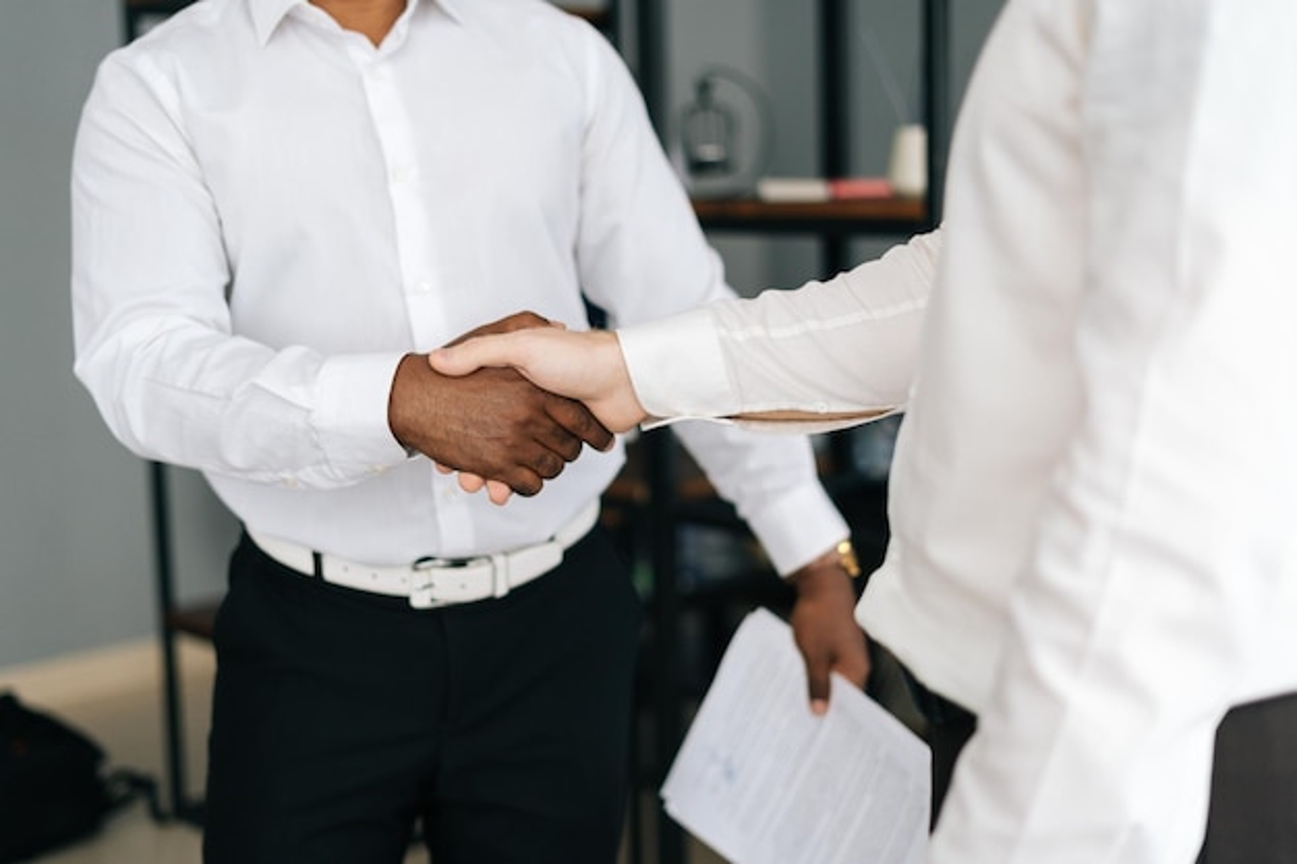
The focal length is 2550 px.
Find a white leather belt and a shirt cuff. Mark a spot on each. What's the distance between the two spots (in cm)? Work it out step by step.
White leather belt: at (436, 568), depth ≈ 250.3 cm
Shirt cuff: at (357, 413), depth ≈ 229.0 cm
Gap across the image ≈ 16.0 cm
Depth gap = 250.3 - 229.0 = 21.3 cm
Straight-line distance = √(gap across the image² + depth gap²) = √(16.0² + 21.3²) = 26.6 cm
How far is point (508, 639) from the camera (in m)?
2.527
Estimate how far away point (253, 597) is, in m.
2.529
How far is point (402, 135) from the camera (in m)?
2.538
